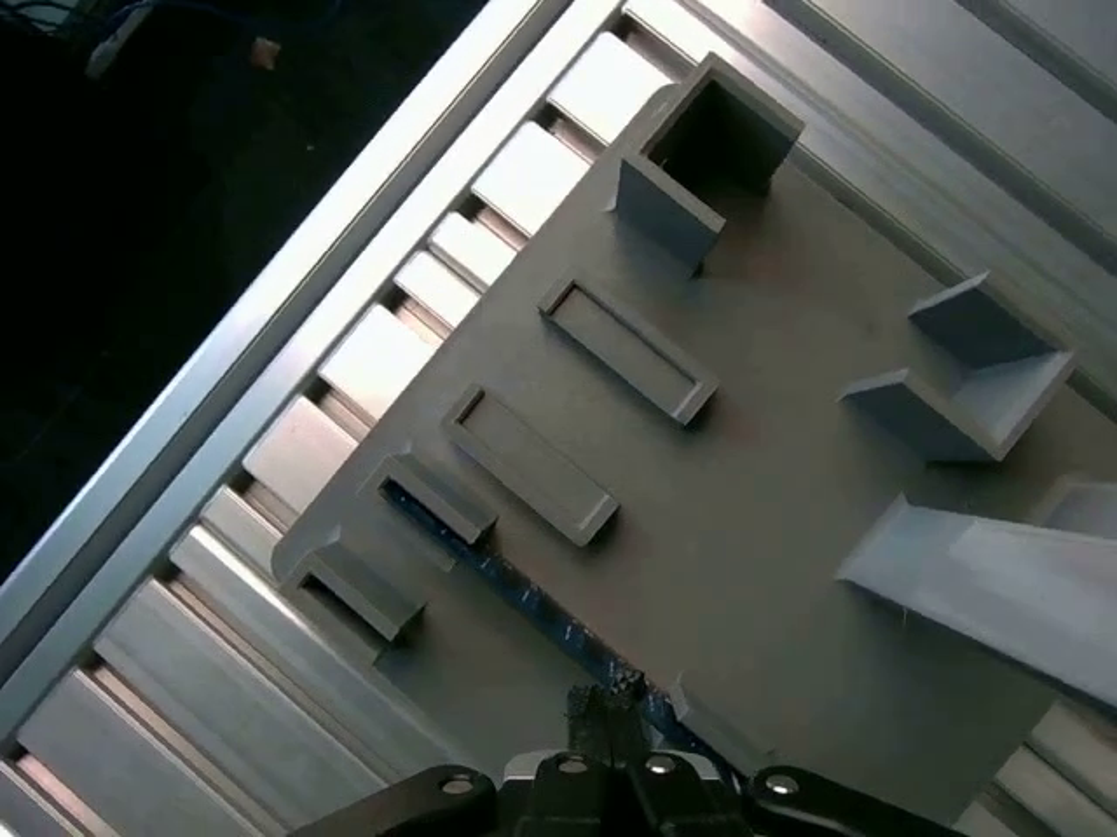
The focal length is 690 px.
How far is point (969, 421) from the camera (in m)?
0.175
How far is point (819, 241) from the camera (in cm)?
21.7
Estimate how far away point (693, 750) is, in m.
0.193
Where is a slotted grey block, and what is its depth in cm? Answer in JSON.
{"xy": [599, 321], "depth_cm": 20.9}
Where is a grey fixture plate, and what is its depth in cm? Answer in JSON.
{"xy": [707, 583], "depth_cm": 21.5}
